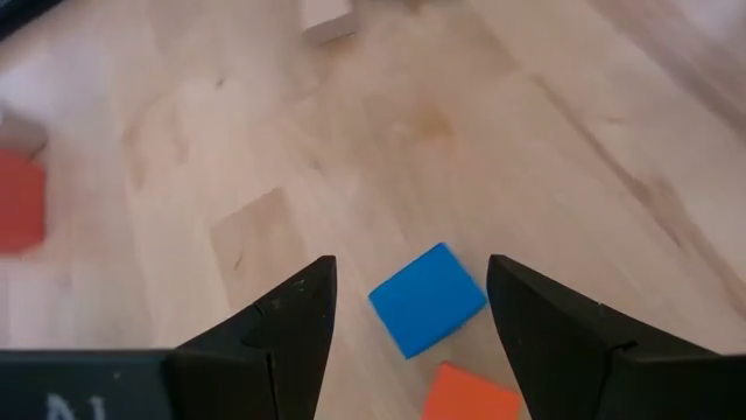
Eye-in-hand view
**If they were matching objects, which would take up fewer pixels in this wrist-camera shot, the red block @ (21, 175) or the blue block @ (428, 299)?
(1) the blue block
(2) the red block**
(2) the red block

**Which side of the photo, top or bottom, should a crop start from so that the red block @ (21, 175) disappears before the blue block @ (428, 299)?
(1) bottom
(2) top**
(2) top

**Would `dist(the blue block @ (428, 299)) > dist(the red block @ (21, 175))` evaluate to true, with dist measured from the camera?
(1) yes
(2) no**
(2) no

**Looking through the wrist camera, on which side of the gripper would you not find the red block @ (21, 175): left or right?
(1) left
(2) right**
(2) right

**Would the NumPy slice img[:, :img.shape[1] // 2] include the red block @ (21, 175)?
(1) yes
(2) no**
(1) yes

